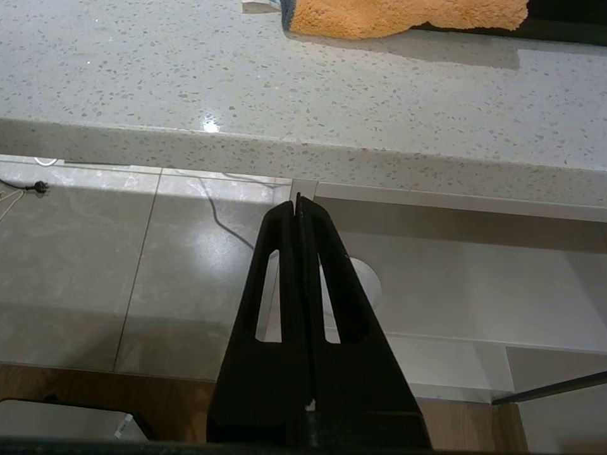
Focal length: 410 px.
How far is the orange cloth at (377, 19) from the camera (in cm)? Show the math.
True size ≈ 17.2 cm
Edge pixels: (282, 19), (524, 19)
Apparent size = 524 - 282 = 242 px
Distance from the camera = focal length · true size / apparent size = 410 · 17.2 / 242 = 29.1 cm
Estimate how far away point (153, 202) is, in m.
1.265
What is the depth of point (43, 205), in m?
1.258
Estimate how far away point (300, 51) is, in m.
0.298
